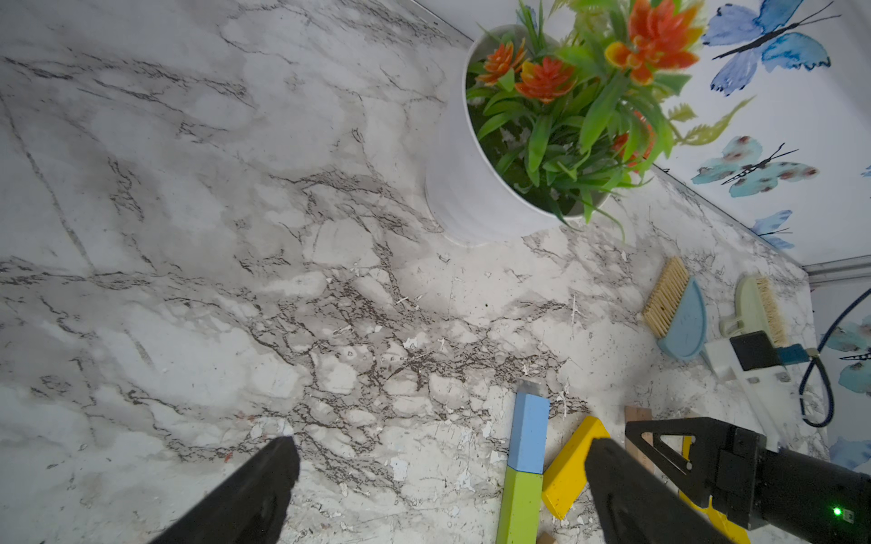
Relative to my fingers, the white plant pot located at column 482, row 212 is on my right.
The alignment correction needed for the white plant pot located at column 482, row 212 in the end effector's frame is 3 centimetres right and 3 centimetres up.
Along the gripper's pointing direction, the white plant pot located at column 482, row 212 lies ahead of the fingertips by 15 centimetres.
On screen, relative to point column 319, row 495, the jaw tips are higher.
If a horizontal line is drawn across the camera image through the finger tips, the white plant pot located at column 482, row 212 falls above it.
